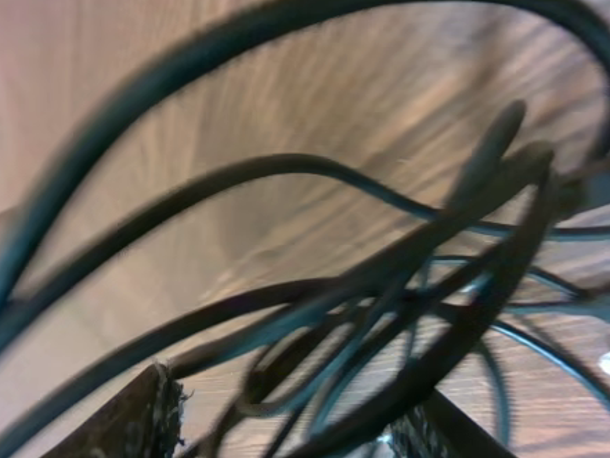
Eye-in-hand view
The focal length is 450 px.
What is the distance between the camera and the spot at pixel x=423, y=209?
19.9 cm

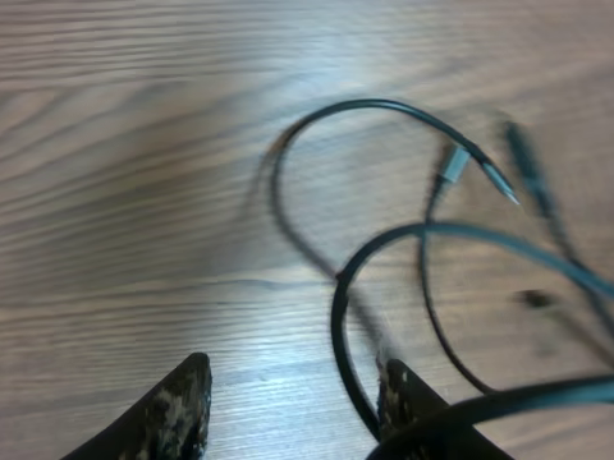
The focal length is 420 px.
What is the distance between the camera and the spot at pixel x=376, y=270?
28.3 cm

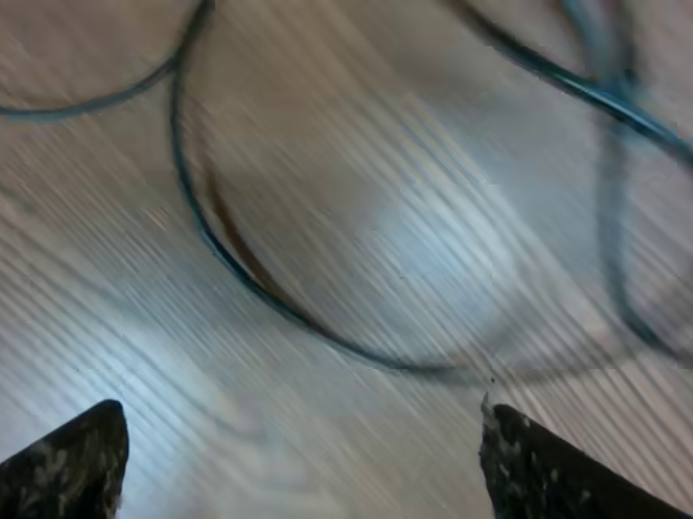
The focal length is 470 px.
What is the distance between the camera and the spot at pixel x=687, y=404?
24.3 cm

